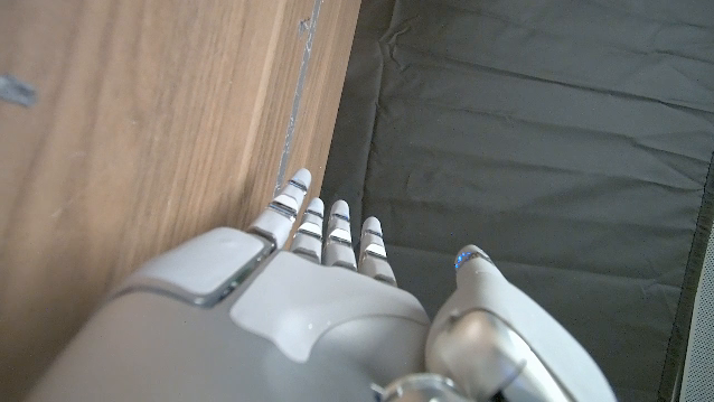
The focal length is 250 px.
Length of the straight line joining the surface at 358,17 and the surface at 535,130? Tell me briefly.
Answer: Around 0.442 m, point to point.
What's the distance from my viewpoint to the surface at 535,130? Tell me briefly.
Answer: 0.533 m or so.
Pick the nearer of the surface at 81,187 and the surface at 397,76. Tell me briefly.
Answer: The surface at 81,187 is in front.
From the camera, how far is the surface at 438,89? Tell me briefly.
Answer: Looks like 0.539 m.
